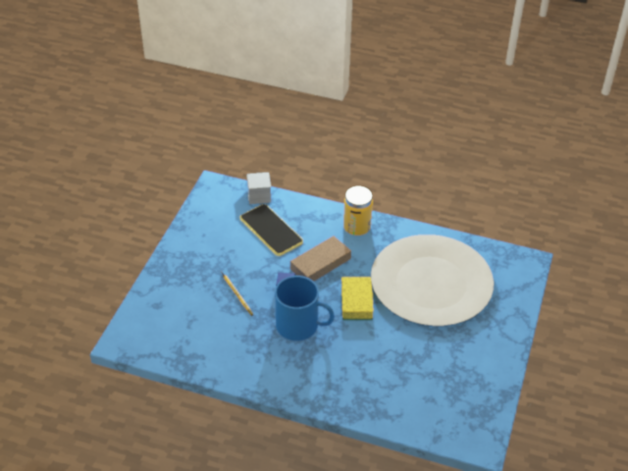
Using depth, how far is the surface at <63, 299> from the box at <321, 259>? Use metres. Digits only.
1.12

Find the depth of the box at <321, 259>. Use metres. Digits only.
2.24

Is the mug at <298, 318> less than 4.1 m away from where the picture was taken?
yes

